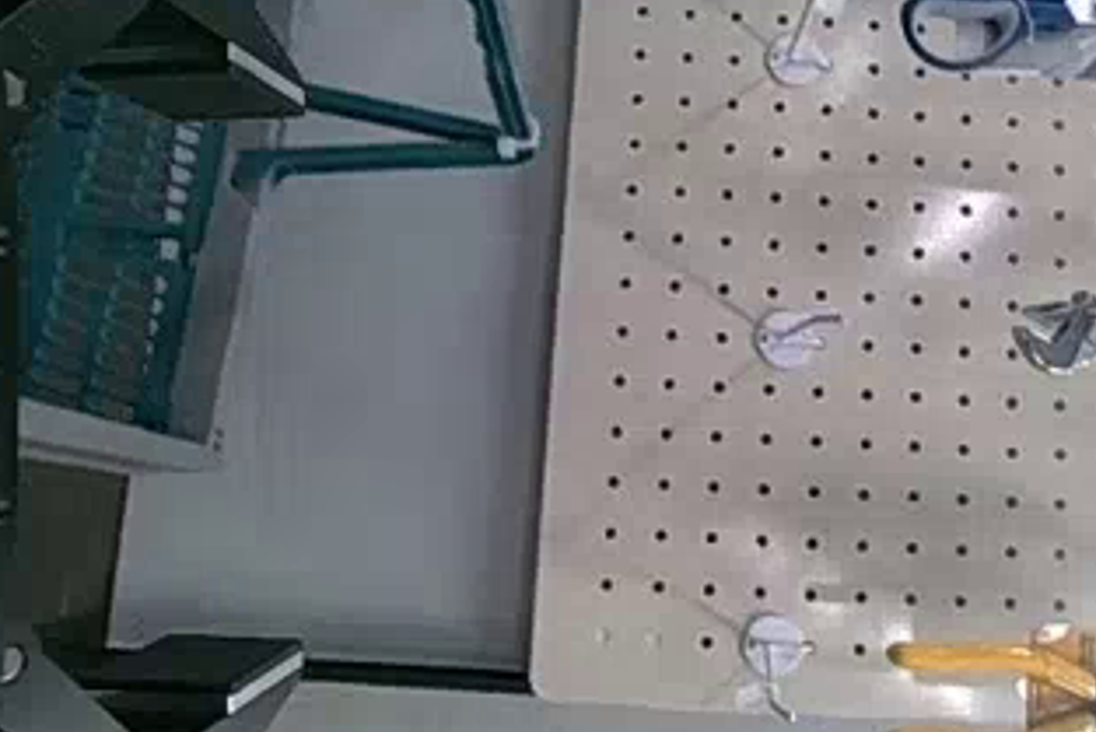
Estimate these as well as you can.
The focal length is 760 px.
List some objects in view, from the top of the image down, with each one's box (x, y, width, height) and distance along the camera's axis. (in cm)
teal basket: [14, 77, 214, 357], 30.1 cm
white pegboard hook: [753, 308, 91, 63], 44.5 cm
white pegboard hook: [739, 613, 77, 112], 42.5 cm

